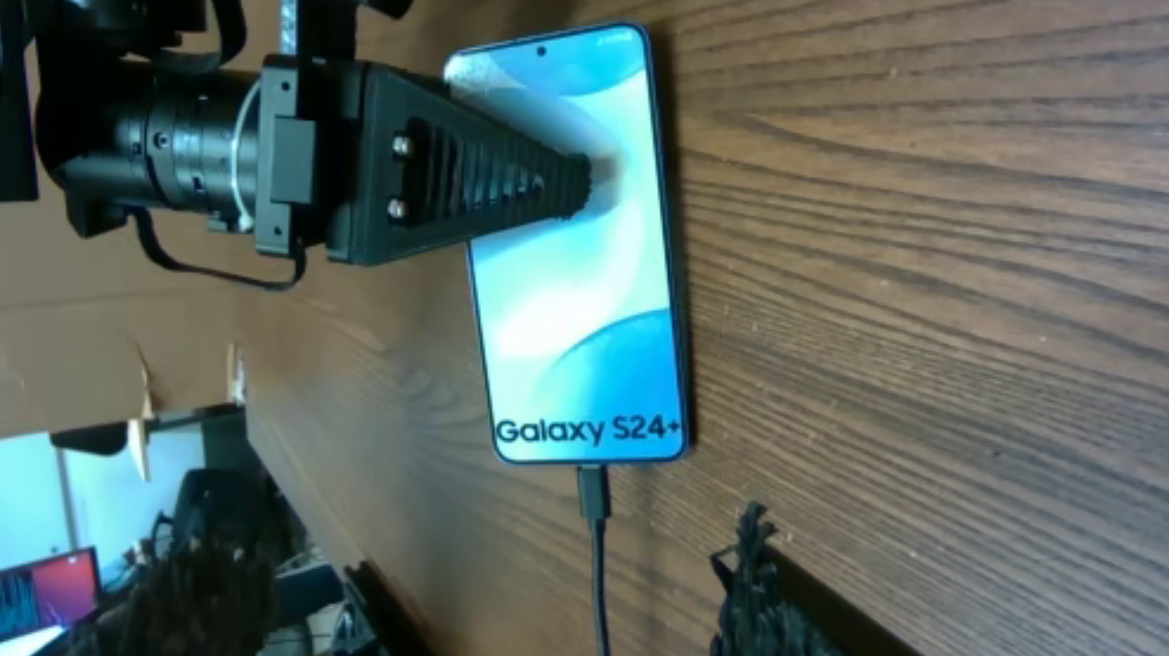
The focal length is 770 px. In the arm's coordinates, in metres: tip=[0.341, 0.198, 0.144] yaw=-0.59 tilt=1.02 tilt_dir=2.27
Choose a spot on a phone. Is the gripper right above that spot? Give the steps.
Phone: pixel (573, 278)
Going straight down, the gripper lands at: (1061, 379)
Offset right in the image ≈ -0.148 m
Offset up in the image ≈ 0.005 m
Image right, in the arm's axes = (cos(yaw), sin(yaw)) = (cos(-0.59), sin(-0.59)) = (0.831, -0.556)
Image up, in the arm's axes = (-sin(yaw), cos(yaw)) = (0.556, 0.831)
Move = offset right · image right + offset up · image up = -0.148 · (0.831, -0.556) + 0.005 · (0.556, 0.831) = (-0.120, 0.086) m
Goal = tip + move = (0.341, 0.198) + (-0.120, 0.086) = (0.221, 0.284) m
Length of the move = √((-0.120)² + 0.086²) = 0.148 m
Lined up (within 0.02 m)? 0.148 ≥ 0.02, so no
